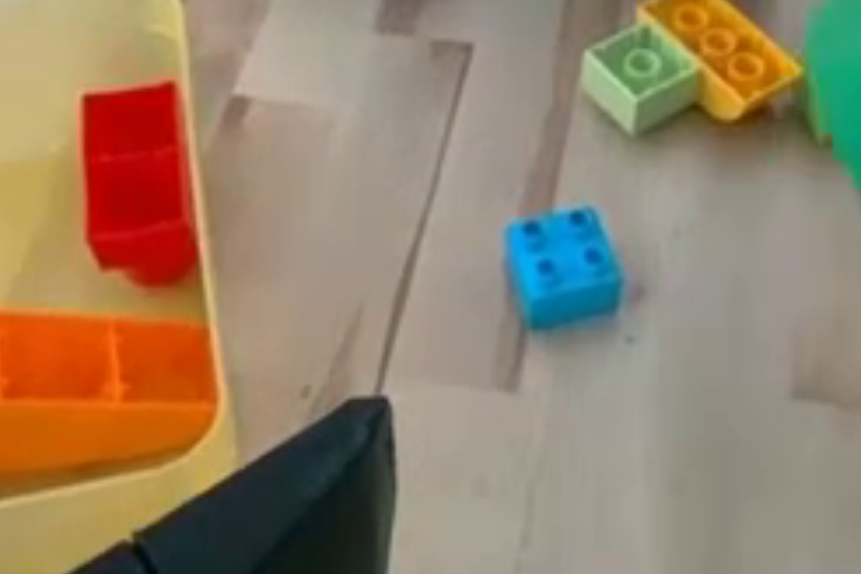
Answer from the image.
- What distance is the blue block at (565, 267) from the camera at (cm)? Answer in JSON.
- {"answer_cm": 37.4}
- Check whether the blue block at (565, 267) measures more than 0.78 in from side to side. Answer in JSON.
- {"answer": true}
